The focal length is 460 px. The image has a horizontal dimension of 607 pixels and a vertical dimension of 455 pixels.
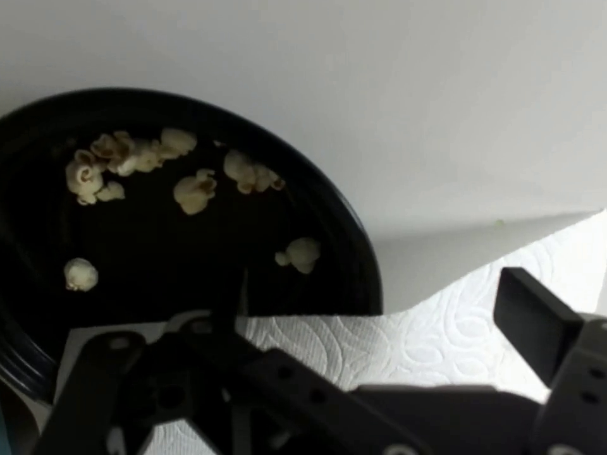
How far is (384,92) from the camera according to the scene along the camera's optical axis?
188 mm

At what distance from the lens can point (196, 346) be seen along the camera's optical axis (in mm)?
105

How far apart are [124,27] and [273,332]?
5.30 inches

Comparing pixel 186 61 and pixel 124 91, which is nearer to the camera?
pixel 124 91

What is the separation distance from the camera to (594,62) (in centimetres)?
18.1

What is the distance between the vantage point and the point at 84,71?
0.185 m

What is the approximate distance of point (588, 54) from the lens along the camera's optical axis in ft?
0.589

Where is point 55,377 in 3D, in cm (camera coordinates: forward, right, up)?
(21.6, -11.8, -7.2)

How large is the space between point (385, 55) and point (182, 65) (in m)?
0.080

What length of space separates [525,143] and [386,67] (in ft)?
0.225

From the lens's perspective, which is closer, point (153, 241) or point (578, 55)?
point (578, 55)

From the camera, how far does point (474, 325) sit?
8.27 inches

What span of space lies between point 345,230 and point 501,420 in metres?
0.088

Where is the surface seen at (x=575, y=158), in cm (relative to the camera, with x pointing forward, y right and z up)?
(20.2, 11.4, 2.9)

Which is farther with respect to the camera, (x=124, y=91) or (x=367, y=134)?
(x=367, y=134)

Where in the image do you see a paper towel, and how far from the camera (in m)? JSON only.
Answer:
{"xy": [443, 344], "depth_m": 0.206}

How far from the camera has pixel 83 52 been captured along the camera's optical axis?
181 mm

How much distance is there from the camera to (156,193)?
21.0 centimetres
